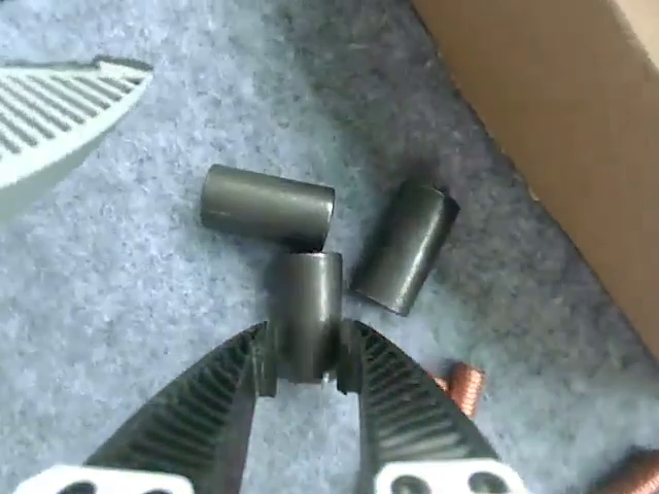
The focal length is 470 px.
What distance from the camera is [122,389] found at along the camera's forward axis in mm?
138

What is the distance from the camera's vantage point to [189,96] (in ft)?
0.472

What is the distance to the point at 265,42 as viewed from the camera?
0.146 metres

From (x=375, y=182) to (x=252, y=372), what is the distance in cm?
6.9

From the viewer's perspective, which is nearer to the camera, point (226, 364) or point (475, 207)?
point (226, 364)

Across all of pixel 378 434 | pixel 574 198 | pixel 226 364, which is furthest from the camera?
pixel 574 198

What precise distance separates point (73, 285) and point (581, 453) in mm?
161

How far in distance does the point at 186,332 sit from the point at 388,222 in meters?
0.068

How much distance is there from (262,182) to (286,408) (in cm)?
6.7

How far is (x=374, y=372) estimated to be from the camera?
0.102 metres

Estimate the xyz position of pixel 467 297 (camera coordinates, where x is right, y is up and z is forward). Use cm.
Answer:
(4.5, -1.8, 14.5)

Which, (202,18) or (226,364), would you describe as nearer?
(226,364)

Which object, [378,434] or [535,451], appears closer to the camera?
[378,434]

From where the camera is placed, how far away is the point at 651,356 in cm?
14.5

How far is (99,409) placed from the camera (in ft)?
0.450

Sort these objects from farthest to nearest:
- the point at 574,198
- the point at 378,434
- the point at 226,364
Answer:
the point at 574,198, the point at 226,364, the point at 378,434

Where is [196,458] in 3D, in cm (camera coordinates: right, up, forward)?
(-2.1, -3.7, 7.8)

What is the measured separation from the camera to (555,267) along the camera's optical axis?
14.5cm

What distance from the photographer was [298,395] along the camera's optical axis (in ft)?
0.463

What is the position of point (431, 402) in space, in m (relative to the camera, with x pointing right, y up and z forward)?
(0.021, -0.032, 0.091)

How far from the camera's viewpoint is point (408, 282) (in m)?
0.132

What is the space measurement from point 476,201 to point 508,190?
0.034 feet
